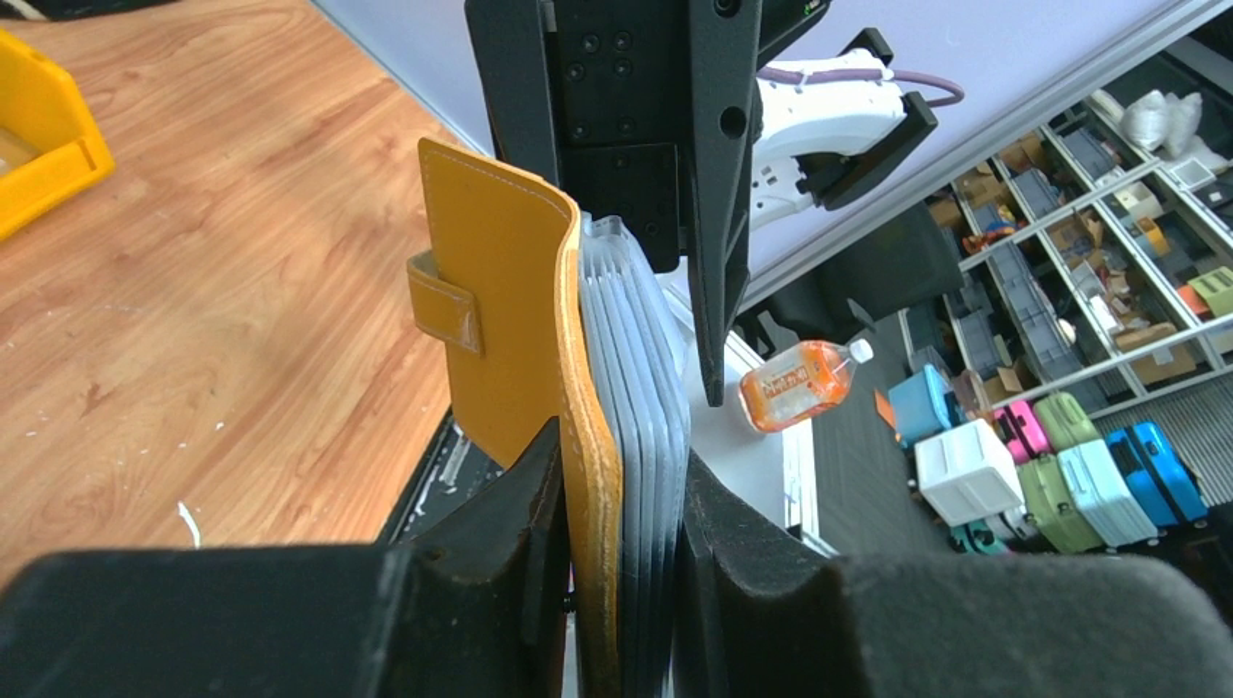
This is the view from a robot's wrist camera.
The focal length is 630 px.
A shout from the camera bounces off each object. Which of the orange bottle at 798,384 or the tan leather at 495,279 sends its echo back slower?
The orange bottle.
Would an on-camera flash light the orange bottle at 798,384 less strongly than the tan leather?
Yes.
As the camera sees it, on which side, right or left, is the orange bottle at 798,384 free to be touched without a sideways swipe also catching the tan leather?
Right.
